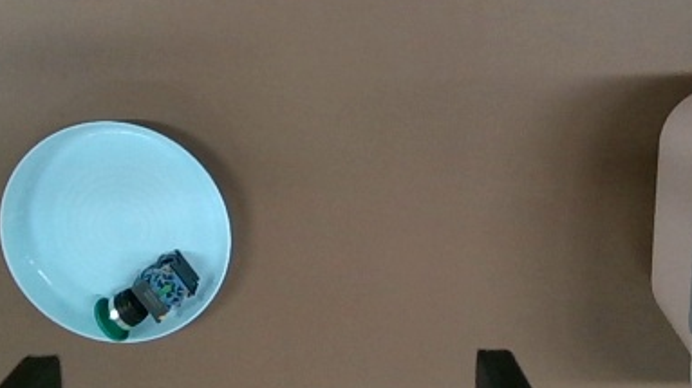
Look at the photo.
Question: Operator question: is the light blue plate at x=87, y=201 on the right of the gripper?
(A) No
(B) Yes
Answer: A

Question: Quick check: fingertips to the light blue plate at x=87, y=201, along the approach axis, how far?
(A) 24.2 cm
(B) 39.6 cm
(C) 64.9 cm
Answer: B

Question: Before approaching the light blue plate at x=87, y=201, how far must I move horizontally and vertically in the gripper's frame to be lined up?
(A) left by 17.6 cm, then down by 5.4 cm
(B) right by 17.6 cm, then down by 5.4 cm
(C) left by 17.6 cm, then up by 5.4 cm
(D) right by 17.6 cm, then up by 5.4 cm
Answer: A

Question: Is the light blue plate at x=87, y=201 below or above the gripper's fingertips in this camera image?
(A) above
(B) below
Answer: A

